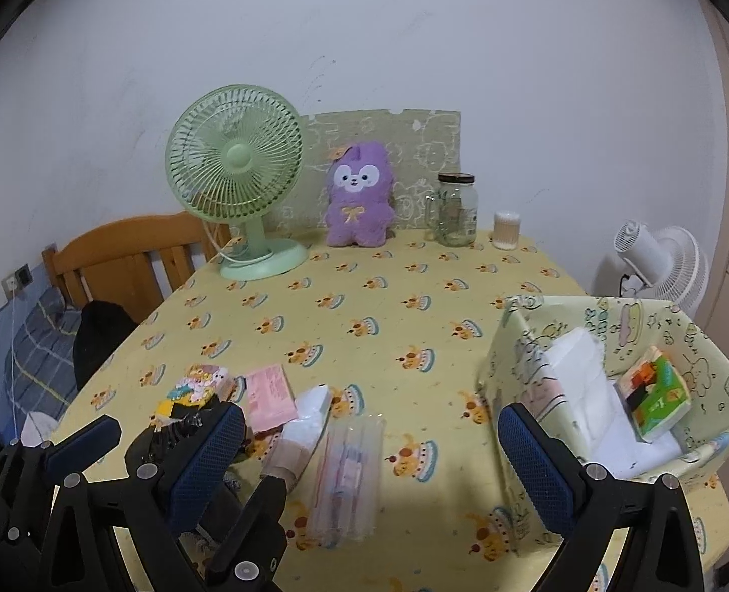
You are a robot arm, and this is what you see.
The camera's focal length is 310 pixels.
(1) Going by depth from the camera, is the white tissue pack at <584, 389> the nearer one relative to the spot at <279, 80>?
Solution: Yes
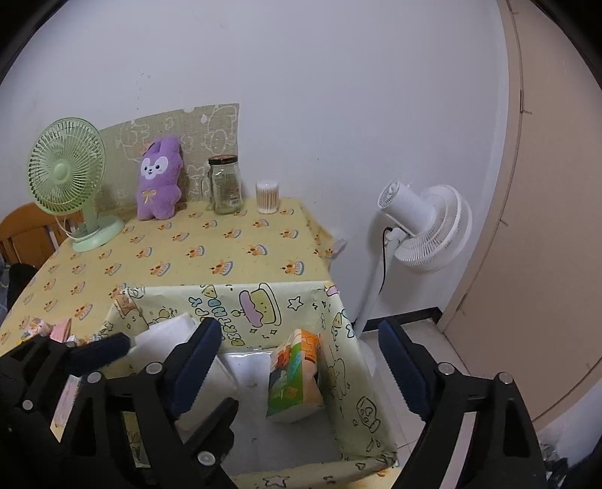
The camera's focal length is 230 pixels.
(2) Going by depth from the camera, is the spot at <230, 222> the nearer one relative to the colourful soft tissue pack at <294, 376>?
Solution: No
